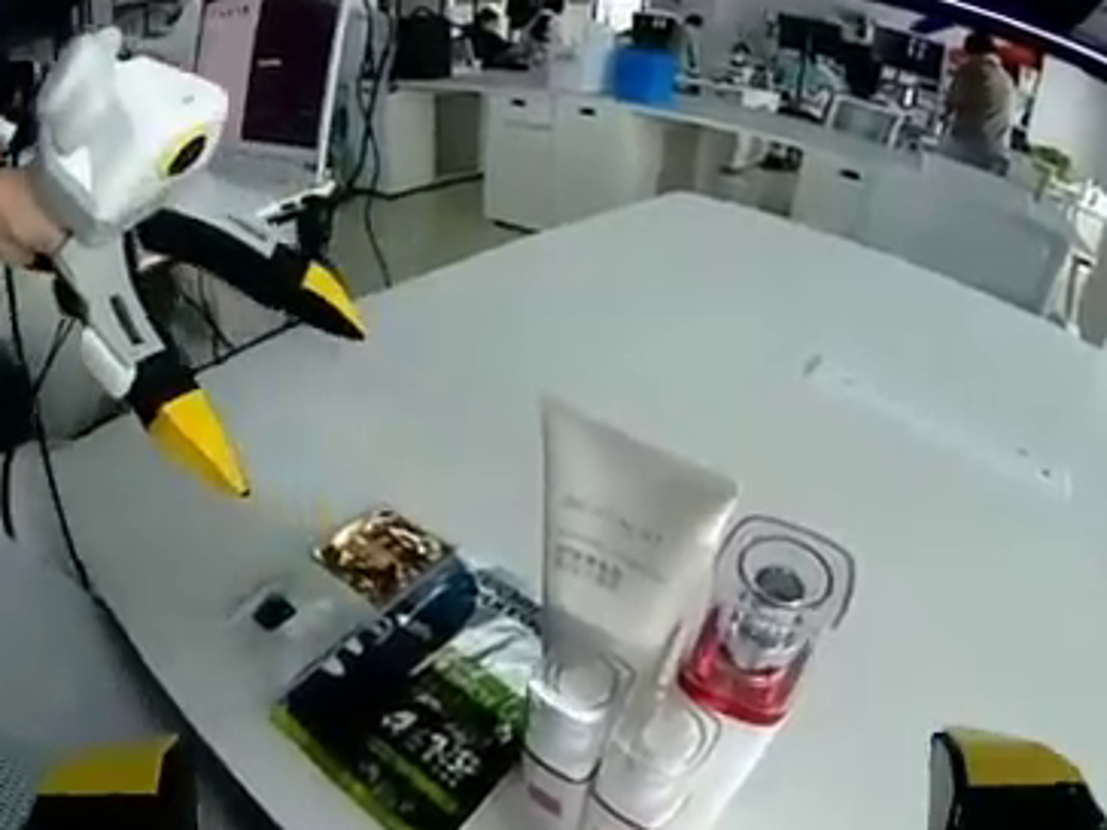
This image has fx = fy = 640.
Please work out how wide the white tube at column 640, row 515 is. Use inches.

It's about 2.0 in across.

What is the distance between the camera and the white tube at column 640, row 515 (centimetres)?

Somewhere near 17.5 cm.

